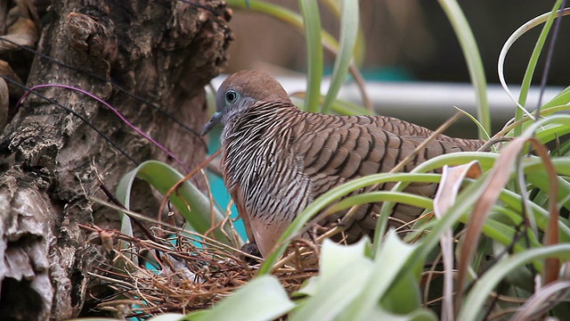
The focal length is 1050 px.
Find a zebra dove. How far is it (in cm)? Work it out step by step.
Location: (306, 154)
Edge pixels: (202, 133), (480, 146)
Span in pixels = √((480 − 202)² + (146 − 133)²) = 278 px
Physical span ≈ 16.0 cm
Distance from the camera = focal length × physical span / span in pixels = 1050 × 16.0 / 278 = 60.4 cm
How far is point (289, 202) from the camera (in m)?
0.590
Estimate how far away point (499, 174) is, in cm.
43.6
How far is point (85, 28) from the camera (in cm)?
62.6
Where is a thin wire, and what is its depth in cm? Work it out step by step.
Location: (116, 112)
Edge pixels: (34, 86), (189, 169)
Span in pixels = √((189 − 34)² + (169 − 86)²) = 176 px
Physical span ≈ 11.1 cm
Distance from the camera = focal length × physical span / span in pixels = 1050 × 11.1 / 176 = 66.2 cm
